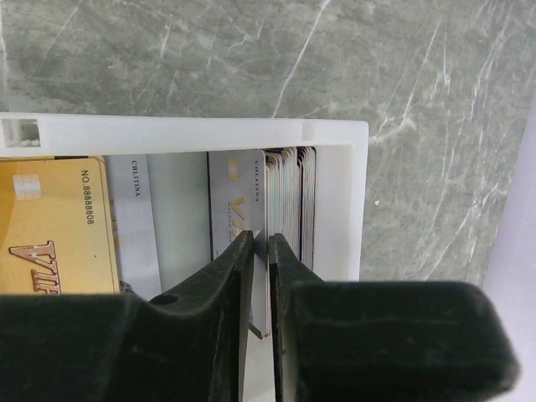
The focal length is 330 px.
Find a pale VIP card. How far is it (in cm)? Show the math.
Pixel: (135, 239)
Edges: (113, 229), (153, 225)
Apparent span = sqrt((153 - 113)**2 + (229 - 225)**2) = 40 px
Real span ~ 1.9 cm
Distance = focal length * real span / apparent span = 330 * 1.9 / 40 = 15.7 cm
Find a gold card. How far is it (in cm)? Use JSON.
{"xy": [56, 239], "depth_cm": 14.4}
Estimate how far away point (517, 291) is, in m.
0.457
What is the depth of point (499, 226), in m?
0.440
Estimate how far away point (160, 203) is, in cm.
17.7
